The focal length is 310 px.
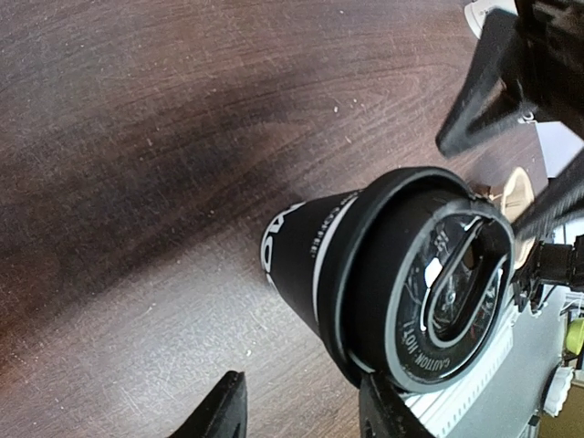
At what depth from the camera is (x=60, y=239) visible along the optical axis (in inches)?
5.26

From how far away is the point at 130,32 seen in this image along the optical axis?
0.475ft

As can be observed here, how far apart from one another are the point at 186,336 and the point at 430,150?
0.26 m

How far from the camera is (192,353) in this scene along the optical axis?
170 millimetres

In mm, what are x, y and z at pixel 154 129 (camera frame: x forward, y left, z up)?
(157, 84, 57)

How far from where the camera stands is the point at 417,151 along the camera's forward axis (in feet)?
0.84

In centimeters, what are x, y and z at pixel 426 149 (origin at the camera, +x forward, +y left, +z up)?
(26.4, -11.8, 7.4)

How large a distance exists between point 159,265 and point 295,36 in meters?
0.18

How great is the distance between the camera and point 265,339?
0.630 feet

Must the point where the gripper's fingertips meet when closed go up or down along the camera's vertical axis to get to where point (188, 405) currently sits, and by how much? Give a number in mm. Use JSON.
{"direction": "down", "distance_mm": 62}

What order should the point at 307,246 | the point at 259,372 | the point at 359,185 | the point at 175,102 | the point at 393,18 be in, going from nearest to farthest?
the point at 307,246, the point at 175,102, the point at 259,372, the point at 359,185, the point at 393,18

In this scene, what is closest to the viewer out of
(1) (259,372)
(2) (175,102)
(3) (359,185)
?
(2) (175,102)

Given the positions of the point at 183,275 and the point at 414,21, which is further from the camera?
the point at 414,21

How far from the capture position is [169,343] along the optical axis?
0.16 meters

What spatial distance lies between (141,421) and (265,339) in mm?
102

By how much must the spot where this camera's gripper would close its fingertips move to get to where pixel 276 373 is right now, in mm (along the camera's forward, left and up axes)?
(103, 18, -48)

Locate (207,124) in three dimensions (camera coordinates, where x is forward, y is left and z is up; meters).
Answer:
(0.172, 0.056, 0.062)

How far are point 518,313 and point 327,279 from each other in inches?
17.97

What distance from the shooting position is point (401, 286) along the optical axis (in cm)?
7.7

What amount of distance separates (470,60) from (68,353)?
49.3cm

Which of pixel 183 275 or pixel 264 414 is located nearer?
pixel 183 275

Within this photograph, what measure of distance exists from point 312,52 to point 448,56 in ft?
0.64

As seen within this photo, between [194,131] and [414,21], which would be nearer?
[194,131]

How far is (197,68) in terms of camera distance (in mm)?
167

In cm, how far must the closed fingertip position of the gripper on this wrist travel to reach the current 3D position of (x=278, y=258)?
6.8

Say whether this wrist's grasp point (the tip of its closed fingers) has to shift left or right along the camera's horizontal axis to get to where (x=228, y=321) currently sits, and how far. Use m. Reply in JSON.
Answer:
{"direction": "left", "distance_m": 0.045}

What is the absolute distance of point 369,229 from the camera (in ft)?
0.29
